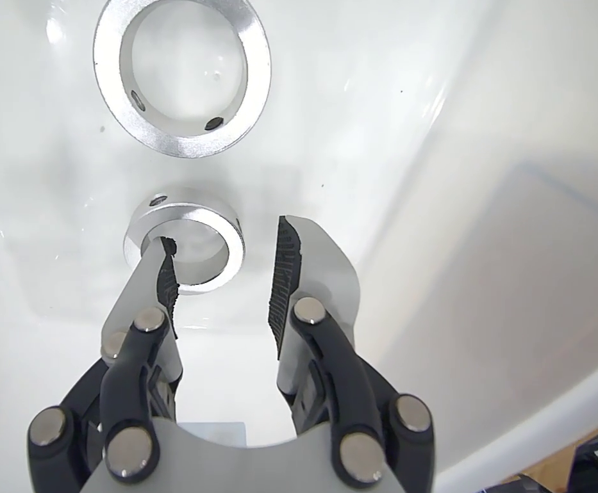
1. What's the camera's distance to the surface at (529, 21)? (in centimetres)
Approx. 11.3 centimetres.
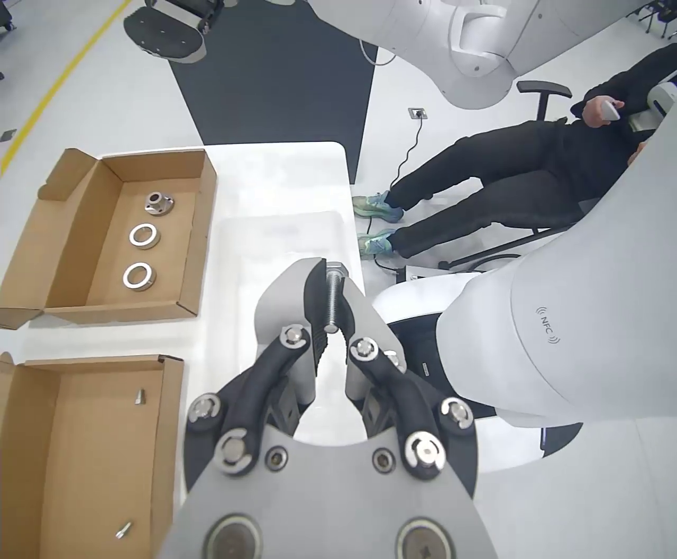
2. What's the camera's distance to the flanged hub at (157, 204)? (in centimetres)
Approx. 48.2 centimetres.
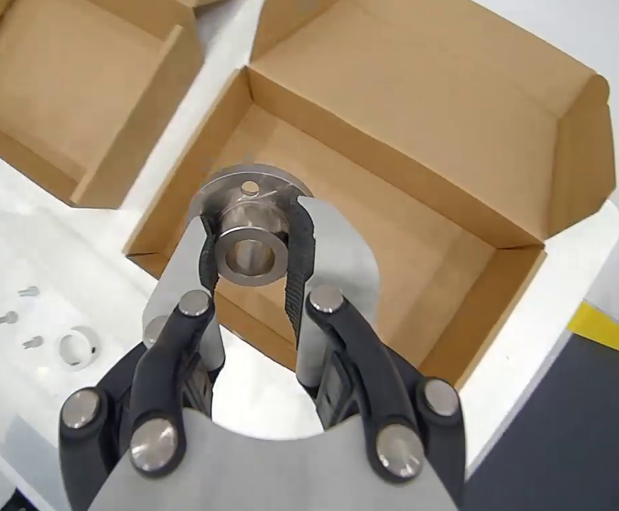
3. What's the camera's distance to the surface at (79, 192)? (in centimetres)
Approx. 29.3 centimetres.
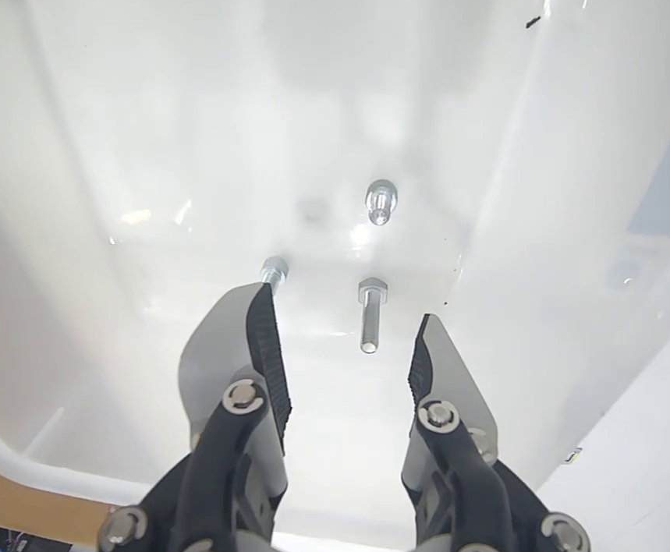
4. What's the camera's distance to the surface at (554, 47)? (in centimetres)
Approx. 12.2 centimetres.
